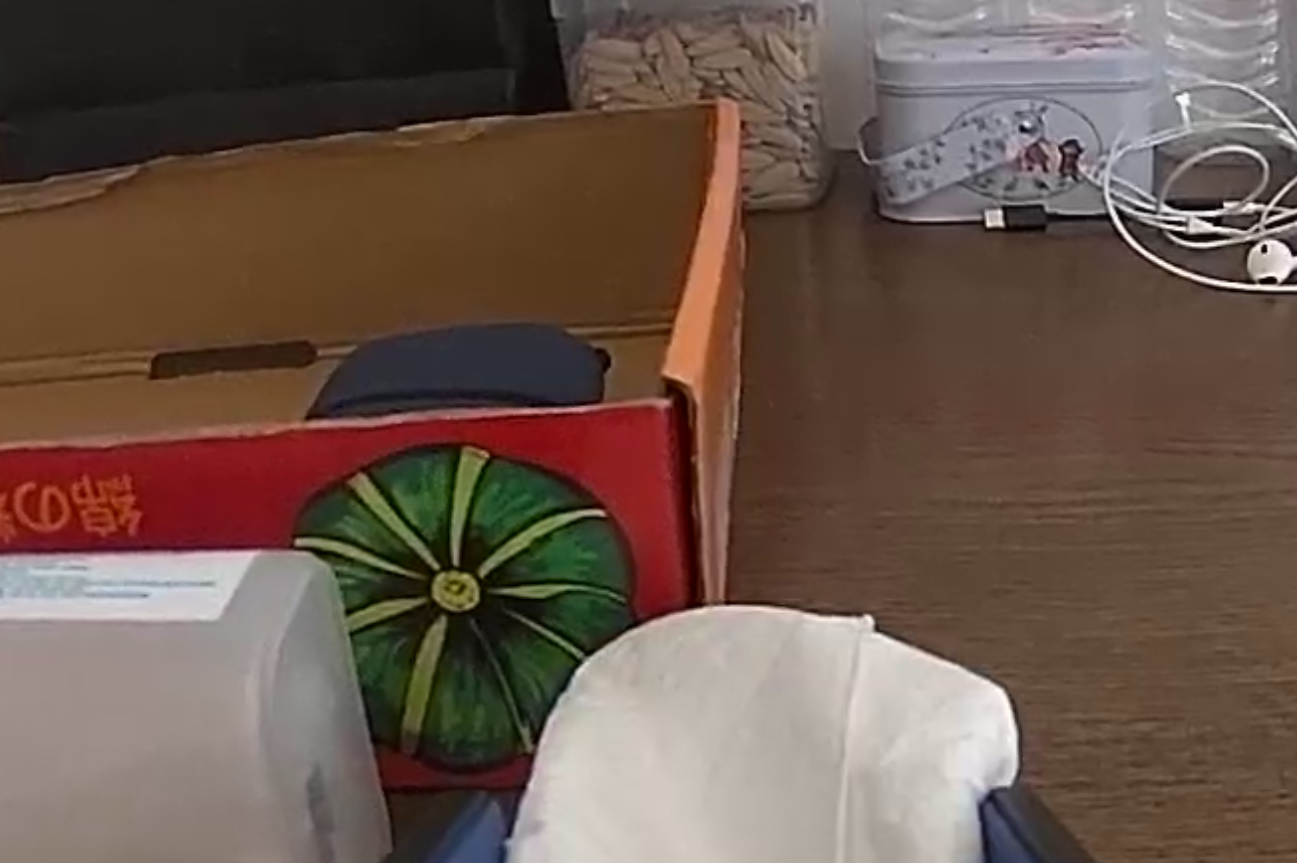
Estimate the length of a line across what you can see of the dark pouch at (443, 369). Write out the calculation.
Actual size ≈ 7.0 cm
Endpoints: (327, 375), (611, 361)
Size in pixels = √((611 − 327)² + (375 − 361)²) = 284 px
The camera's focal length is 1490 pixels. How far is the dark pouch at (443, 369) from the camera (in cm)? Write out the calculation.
Distance from the camera = focal length × actual size ÷ size in pixels = 1490 × 7.0 ÷ 284 = 36.7 cm
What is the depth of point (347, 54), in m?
0.573
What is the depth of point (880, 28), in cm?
59.2
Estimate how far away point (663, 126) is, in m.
0.421
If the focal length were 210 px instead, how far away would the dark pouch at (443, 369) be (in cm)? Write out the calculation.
Distance from the camera = focal length × actual size ÷ size in pixels = 210 × 7.0 ÷ 284 = 5.2 cm
